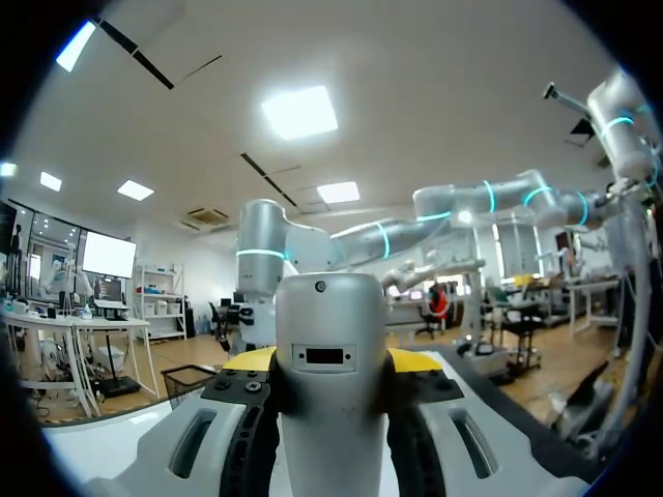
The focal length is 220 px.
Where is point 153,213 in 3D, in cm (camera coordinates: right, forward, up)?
(-372.5, 326.6, 85.7)

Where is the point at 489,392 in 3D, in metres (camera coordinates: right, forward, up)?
(0.306, 0.294, -0.275)

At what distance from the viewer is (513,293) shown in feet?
11.067

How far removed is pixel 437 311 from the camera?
363.9 cm

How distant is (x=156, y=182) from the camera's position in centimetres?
234.9

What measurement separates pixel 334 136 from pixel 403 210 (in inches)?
97.24

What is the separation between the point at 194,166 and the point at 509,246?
5.853m

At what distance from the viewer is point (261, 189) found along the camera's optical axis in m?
3.208

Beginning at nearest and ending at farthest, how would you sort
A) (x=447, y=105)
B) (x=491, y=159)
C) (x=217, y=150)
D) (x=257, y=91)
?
(x=257, y=91)
(x=447, y=105)
(x=217, y=150)
(x=491, y=159)

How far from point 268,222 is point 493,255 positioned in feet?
16.664

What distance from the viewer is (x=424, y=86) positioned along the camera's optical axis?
142.2 cm

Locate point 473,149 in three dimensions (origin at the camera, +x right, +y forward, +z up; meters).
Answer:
(1.811, 2.234, 1.403)

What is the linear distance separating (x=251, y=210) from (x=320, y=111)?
1787mm

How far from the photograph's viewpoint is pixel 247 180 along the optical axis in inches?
112.80

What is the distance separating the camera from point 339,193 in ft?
11.624

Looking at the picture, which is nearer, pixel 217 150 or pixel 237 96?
pixel 237 96

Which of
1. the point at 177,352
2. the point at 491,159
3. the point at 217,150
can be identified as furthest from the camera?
the point at 177,352

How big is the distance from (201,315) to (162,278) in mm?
1388

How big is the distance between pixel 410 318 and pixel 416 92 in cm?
206.9

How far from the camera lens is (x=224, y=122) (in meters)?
1.703

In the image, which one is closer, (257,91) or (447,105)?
(257,91)

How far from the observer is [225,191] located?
10.023 feet

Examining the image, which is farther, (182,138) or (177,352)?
(177,352)
